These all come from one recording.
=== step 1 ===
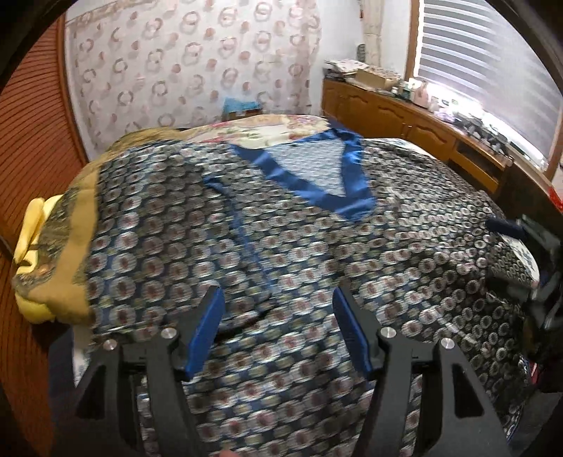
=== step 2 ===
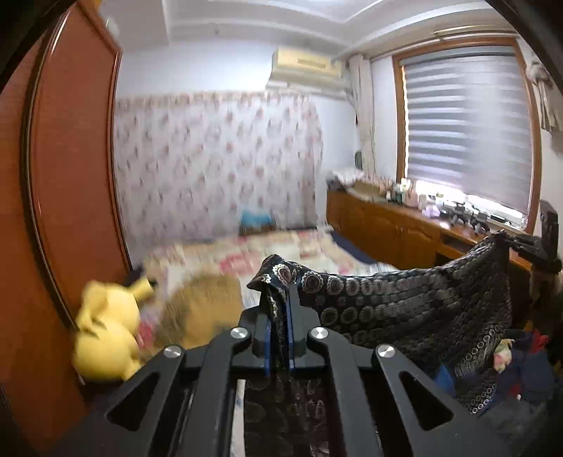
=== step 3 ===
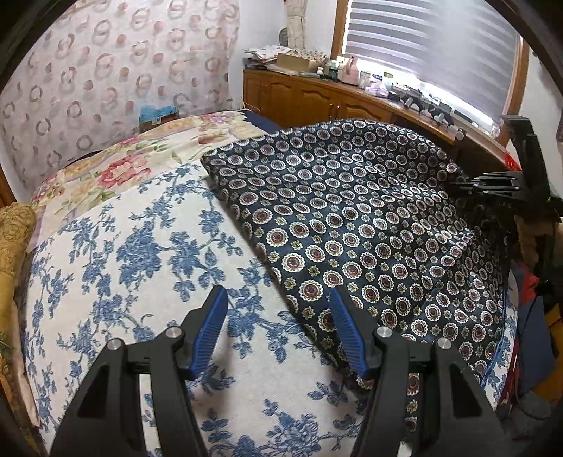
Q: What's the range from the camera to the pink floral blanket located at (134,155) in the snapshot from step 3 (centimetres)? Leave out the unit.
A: 82.1
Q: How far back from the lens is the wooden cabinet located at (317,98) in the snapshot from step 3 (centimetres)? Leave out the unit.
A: 127.9
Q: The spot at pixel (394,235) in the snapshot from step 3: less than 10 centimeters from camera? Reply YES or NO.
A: NO
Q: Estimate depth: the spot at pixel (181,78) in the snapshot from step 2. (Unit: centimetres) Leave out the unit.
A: 156.1
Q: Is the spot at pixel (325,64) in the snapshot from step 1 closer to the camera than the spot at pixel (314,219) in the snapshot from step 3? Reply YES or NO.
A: NO
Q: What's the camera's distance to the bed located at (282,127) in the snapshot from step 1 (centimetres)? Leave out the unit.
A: 118.5
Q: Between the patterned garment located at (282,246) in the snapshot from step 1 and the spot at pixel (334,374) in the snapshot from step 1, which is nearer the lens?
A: spot at pixel (334,374) in the snapshot from step 1
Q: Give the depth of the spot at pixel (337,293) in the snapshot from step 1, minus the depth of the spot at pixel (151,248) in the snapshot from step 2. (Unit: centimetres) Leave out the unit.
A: -187.1
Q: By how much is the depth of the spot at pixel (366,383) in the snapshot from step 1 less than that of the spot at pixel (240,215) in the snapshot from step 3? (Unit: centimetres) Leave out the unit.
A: 8.0
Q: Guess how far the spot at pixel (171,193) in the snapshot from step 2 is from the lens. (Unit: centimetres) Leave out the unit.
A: 191.2
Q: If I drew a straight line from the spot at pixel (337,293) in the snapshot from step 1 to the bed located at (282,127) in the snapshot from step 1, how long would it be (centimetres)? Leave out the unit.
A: 126.8
